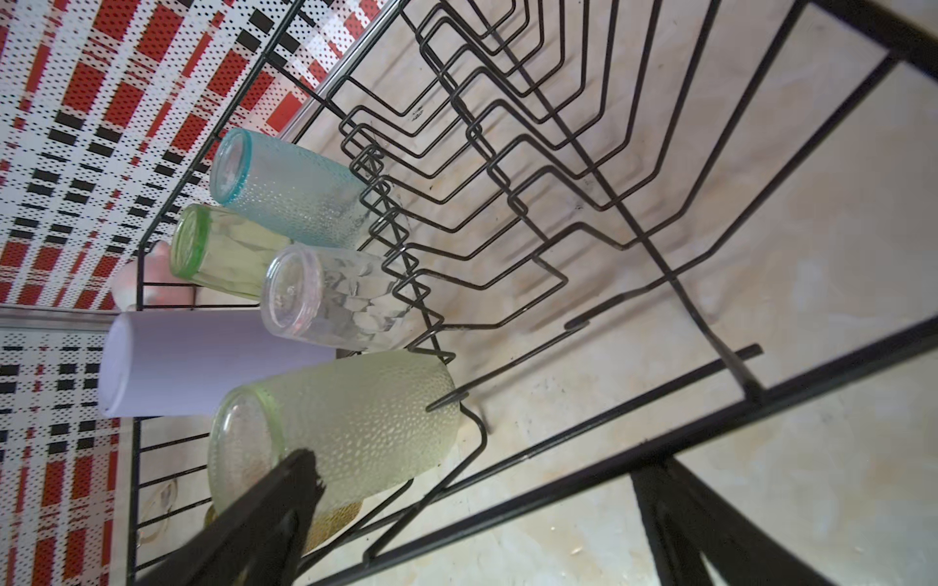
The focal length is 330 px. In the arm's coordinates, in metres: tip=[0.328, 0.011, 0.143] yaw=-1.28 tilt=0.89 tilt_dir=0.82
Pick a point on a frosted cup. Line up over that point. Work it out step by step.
Frosted cup: pixel (355, 426)
Where the gripper would land: (585, 424)
Offset right in the picture: about -0.076 m
Offset up in the picture: about 0.006 m
Picture right, in the arm's axes = (cos(yaw), sin(yaw)) = (cos(-1.28), sin(-1.28)) = (0.287, -0.958)
Picture up, in the arm's axes = (-sin(yaw), cos(yaw)) = (0.958, 0.287)
Move = offset right * picture right + offset up * picture up = -0.076 * (0.287, -0.958) + 0.006 * (0.958, 0.287) = (-0.016, 0.075) m
Goal = tip + move = (0.328, 0.011) + (-0.016, 0.075) = (0.312, 0.086) m
Distance to move = sqrt((-0.016)^2 + 0.075^2) = 0.077 m
Already lined up (within 0.02 m)? 0.077 >= 0.02, so no
